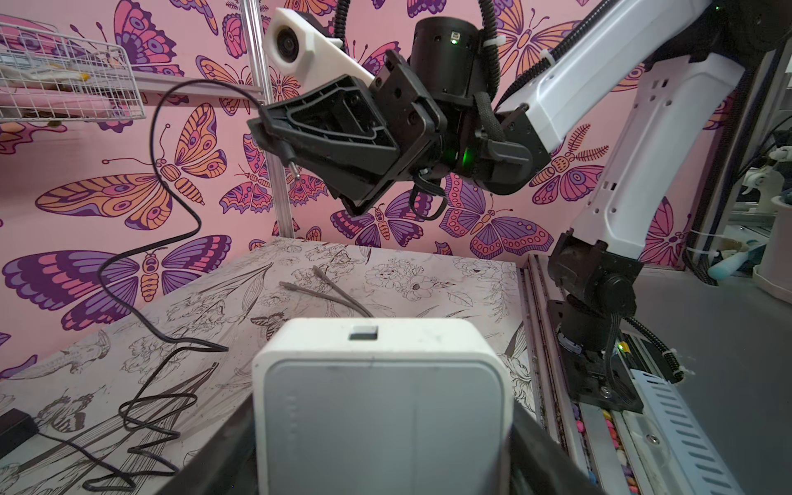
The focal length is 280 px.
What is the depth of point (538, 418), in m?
0.07
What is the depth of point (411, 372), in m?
0.07
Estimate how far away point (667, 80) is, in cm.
28.8
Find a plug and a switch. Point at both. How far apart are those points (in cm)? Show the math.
Plug: at (286, 155), depth ≈ 14.2 cm
Switch: at (381, 406), depth ≈ 7.3 cm
Offset across the image ≈ 9.5 cm
Depth offset = 14.2 − 7.3 = 6.9 cm
Total distance = √(offset across the image² + depth offset²) = √(9.5² + 6.9²) = 11.7 cm
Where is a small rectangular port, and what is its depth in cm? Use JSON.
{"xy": [364, 333], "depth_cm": 8.4}
